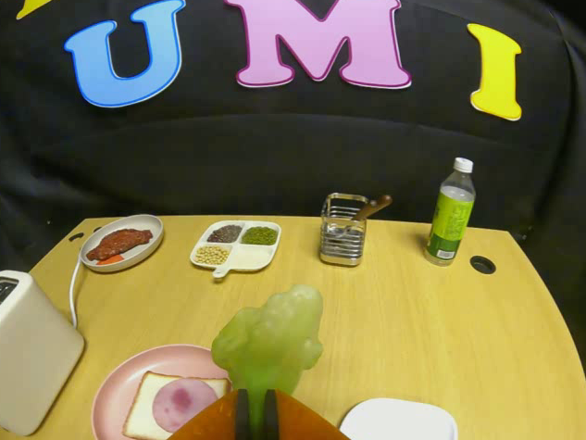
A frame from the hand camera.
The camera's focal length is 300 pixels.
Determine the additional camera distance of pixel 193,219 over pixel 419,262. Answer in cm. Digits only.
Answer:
18.1
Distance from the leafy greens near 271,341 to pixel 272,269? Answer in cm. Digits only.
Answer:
37.9
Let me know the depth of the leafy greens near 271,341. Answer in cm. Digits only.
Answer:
15.2
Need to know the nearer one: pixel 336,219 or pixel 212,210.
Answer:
pixel 336,219
